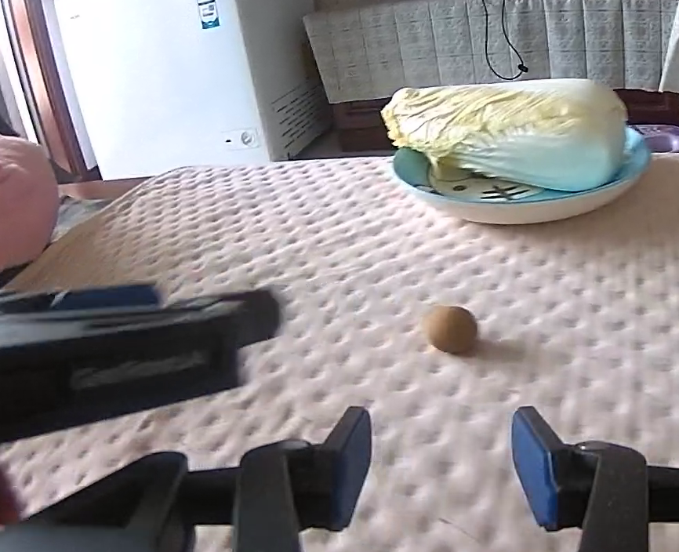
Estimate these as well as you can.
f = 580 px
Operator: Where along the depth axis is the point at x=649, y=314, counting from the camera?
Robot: 0.279 meters
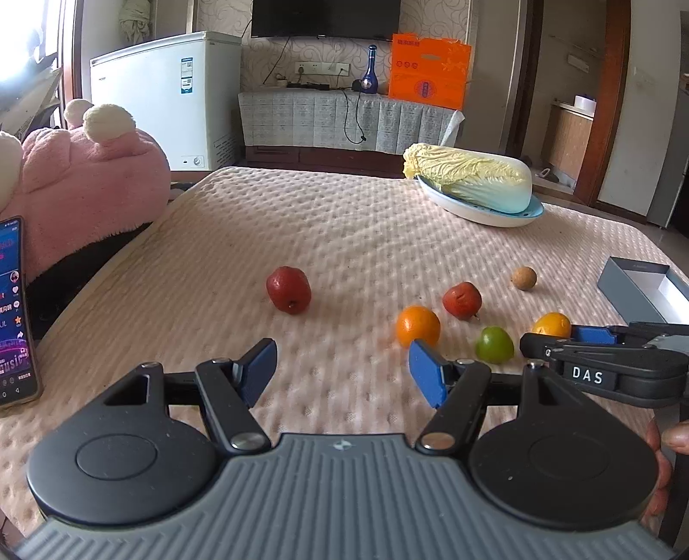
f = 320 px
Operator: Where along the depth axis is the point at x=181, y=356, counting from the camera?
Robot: 0.194 meters
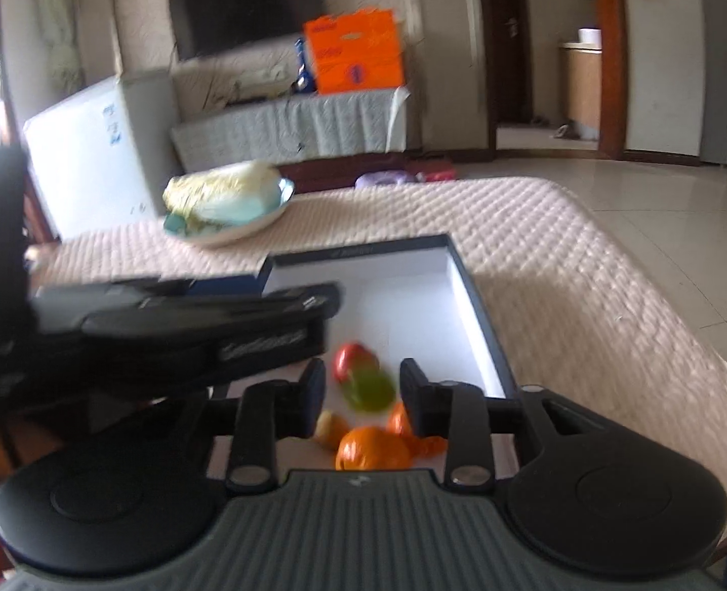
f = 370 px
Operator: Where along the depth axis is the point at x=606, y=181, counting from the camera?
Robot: 1.778 meters
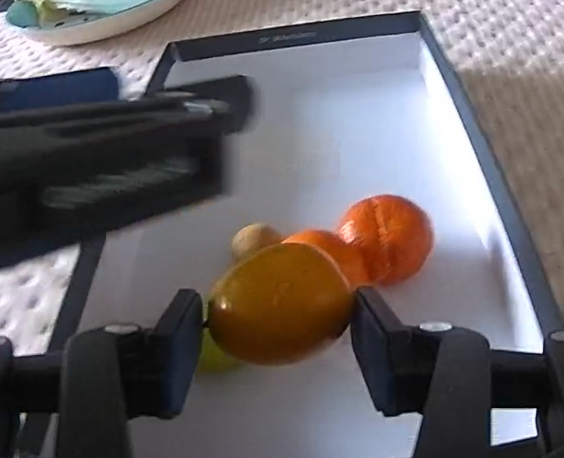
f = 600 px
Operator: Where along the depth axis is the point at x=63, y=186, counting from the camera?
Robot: 0.106 meters
